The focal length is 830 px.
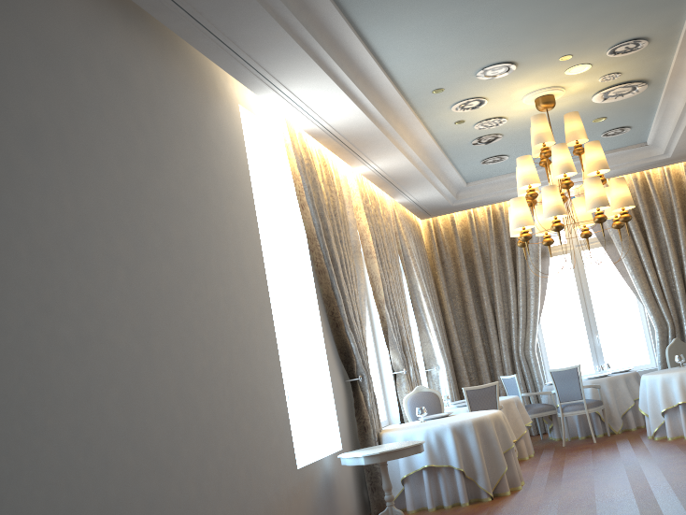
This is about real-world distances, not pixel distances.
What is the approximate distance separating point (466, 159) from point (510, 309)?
336cm

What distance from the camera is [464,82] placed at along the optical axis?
8815mm

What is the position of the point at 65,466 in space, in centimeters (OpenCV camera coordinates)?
(-136, 103, 410)

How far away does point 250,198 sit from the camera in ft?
24.2

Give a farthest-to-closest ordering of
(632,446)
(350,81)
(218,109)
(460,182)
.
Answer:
(460,182) → (632,446) → (350,81) → (218,109)

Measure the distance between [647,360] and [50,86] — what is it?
1816 centimetres

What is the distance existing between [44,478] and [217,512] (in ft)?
5.95

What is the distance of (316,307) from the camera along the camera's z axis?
862 cm

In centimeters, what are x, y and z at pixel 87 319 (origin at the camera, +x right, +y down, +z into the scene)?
(-139, 34, 455)

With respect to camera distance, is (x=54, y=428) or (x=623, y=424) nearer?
(x=54, y=428)

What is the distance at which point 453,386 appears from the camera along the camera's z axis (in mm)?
13665

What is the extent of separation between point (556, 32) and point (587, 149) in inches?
71.6

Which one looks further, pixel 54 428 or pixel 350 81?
pixel 350 81

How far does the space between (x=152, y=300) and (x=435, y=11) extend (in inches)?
137

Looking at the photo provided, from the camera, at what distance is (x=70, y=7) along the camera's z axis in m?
5.08

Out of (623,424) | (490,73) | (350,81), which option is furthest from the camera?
(623,424)

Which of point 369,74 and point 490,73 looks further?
point 490,73

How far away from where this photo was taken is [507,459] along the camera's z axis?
8.75m

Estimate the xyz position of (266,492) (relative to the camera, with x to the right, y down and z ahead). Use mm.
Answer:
(-585, 1804, 6365)

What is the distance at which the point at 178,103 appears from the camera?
6.31 m

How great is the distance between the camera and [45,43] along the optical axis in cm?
473

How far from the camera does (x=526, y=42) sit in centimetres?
798

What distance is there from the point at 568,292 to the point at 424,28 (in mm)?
14638
